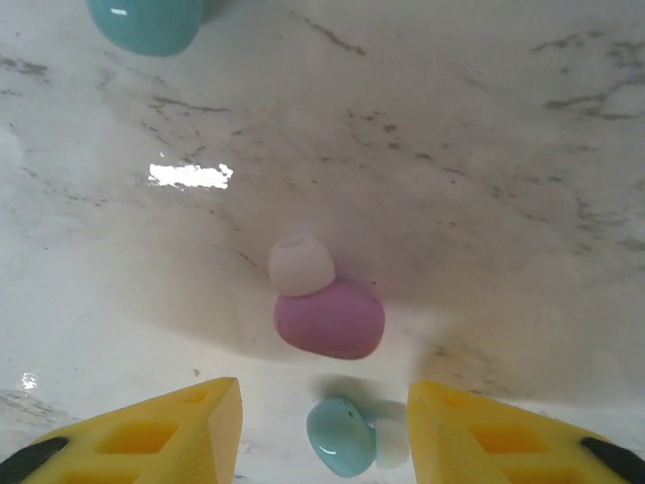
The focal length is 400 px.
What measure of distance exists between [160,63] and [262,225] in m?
0.03

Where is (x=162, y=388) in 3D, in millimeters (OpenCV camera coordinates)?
(-48, 43, 118)

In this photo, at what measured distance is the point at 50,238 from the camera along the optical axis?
0.296 ft

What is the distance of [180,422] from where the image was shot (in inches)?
2.74

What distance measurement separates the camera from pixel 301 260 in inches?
2.88

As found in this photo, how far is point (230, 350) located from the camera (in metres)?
0.10

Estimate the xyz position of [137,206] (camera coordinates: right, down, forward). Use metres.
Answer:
(-0.038, -0.008, 0.080)

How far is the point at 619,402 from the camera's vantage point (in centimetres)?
8.8

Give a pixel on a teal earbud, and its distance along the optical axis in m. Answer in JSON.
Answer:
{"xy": [343, 435], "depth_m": 0.097}

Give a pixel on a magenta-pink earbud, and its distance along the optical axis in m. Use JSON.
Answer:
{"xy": [331, 314], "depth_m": 0.072}

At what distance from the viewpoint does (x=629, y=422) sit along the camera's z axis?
9.0 cm

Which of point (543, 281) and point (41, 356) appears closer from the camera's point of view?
point (543, 281)

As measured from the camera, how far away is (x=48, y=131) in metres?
0.07

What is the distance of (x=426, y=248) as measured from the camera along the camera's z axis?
0.07 m

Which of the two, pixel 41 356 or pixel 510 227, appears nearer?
pixel 510 227

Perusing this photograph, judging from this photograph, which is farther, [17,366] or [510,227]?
[17,366]

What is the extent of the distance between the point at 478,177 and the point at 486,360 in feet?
0.14

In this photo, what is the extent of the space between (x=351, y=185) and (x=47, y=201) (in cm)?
6.5

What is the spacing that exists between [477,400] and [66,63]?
0.316ft
